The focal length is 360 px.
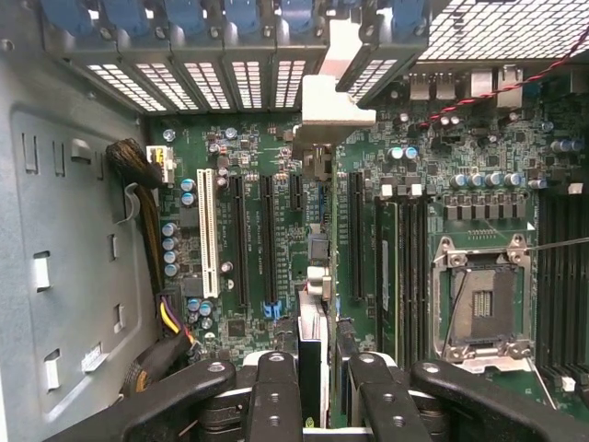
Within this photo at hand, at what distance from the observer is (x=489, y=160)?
0.261m

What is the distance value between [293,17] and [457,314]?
230 mm

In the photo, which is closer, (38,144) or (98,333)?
(38,144)

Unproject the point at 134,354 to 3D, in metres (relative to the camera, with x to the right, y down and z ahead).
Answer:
(-0.094, 0.077, 0.213)

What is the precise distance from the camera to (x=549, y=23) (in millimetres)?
175

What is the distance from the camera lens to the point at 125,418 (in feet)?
0.260

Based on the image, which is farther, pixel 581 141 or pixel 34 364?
pixel 581 141

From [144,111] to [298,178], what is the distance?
0.108m

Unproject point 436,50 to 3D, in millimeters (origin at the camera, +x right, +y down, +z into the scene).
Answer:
(81, -99, 202)

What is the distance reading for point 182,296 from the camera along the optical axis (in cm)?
25.0

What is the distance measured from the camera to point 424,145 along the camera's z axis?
25.8cm

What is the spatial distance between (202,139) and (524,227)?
0.794 feet

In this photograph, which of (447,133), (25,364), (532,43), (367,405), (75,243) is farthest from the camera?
(447,133)

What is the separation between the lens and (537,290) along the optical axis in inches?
10.69

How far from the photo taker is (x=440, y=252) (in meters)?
0.263

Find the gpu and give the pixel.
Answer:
[313, 345]

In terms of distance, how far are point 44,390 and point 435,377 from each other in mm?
134

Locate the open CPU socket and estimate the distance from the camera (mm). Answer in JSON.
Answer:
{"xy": [483, 305], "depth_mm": 268}

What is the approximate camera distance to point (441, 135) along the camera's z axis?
0.256 m
